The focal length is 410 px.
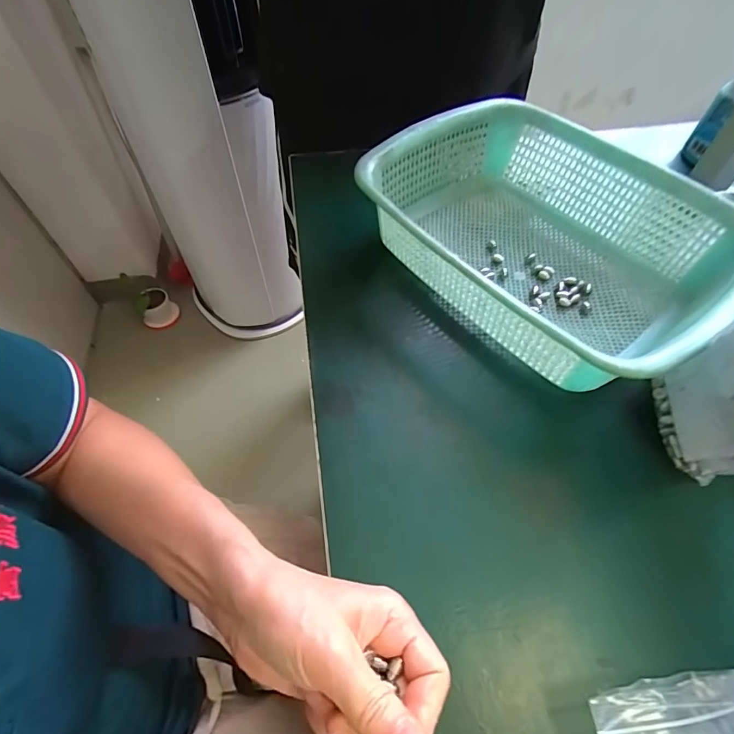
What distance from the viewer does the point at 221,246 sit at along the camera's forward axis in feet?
3.612

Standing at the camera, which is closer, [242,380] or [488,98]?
[488,98]

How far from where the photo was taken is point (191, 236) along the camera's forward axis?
1.088 m

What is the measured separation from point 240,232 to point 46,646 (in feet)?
3.196

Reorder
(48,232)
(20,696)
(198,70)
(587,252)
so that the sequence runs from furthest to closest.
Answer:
(48,232), (198,70), (587,252), (20,696)

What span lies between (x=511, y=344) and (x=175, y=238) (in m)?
1.048

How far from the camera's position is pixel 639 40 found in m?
1.192

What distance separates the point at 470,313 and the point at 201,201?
0.857m

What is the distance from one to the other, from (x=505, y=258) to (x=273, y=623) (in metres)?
0.370

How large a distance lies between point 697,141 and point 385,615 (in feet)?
2.009

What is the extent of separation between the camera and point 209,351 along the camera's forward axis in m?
1.314

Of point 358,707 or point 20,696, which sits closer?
point 358,707

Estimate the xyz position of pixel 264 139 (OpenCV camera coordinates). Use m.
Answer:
(-0.213, -0.460, 0.857)

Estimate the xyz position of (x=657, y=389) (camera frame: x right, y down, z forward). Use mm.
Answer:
(215, 18, 312)

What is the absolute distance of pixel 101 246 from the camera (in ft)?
3.611

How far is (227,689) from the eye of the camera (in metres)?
0.377

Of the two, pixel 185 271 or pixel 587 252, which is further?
pixel 185 271

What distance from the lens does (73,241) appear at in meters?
1.070

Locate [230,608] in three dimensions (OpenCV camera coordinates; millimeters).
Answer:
(-68, 120, 195)

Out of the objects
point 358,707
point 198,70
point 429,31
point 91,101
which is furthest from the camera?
point 91,101

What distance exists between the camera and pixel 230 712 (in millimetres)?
363

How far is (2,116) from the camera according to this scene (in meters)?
0.780

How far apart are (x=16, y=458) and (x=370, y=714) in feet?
0.744
